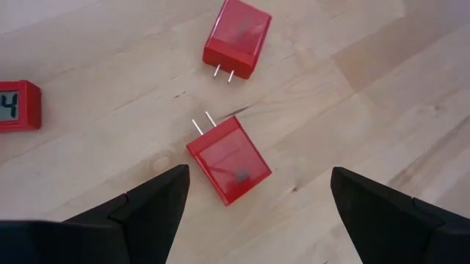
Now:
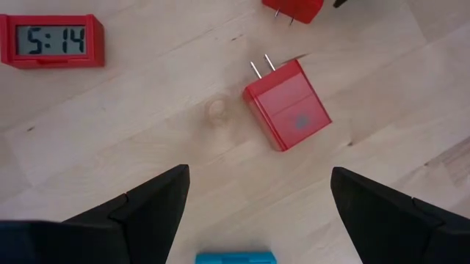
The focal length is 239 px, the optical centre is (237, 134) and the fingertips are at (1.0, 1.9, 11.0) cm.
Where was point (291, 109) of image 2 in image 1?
[232, 164]
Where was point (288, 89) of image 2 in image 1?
[228, 144]
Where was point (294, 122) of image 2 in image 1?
[236, 176]
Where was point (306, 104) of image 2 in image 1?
[246, 158]
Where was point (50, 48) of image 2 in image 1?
out of view
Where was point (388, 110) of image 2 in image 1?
[327, 154]
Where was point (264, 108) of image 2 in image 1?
[206, 164]
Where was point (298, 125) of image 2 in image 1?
[239, 179]
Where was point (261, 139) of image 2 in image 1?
[207, 194]
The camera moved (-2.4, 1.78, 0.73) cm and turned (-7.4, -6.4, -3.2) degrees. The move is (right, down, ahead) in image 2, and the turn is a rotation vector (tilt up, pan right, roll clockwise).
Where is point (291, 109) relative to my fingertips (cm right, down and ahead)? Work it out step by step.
In image 1: (232, 164)
Lens distortion: small
Corrected for the turn = (232, 164) rotated by (7.4, 6.4, 3.2) degrees = (258, 133)
Shift in x = 258 - 291 = -33 px
Pixels from centre = 258 - 237 = 21 px
Depth = (focal length * move right - pixels from centre * move ahead) / shift = (239 * (-2.4) - 21 * 0.73) / (-33) = (-573.6 - 15.33) / (-33) = -588.93 / (-33) = 17.8 cm
Right of the camera = (x - centre x) * depth / focal length = (291 - 237) * 17.8 / 239 = 4.0 cm
Down from the camera = (y - centre y) * depth / focal length = (109 - 134) * 17.8 / 239 = -1.9 cm
Offset = (right, down, depth) - fingertips = (4.0, -1.9, 17.8) - (1.0, 1.9, 11.0) = (3.0, -3.8, 6.8) cm
Would the fingertips close on that exact spot? no
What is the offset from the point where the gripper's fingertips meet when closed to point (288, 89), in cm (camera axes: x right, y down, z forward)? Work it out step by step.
In image 1: (228, 144)
Lens distortion: small
Corrected for the turn = (228, 144) rotated by (7.4, 6.4, 3.2) degrees = (255, 113)
Shift in x = 255 - 288 = -33 px
Pixels from centre = 255 - 237 = 18 px
Depth = (focal length * move right - pixels from centre * move ahead) / shift = (239 * (-2.4) - 18 * 0.73) / (-33) = (-573.6 - 13.14) / (-33) = -586.74 / (-33) = 17.8 cm
Right of the camera = (x - centre x) * depth / focal length = (288 - 237) * 17.8 / 239 = 3.8 cm
Down from the camera = (y - centre y) * depth / focal length = (89 - 134) * 17.8 / 239 = -3.4 cm
Offset = (right, down, depth) - fingertips = (3.8, -3.4, 17.8) - (1.0, 1.9, 11.0) = (2.8, -5.3, 6.8) cm
Would the fingertips close on that exact spot? no
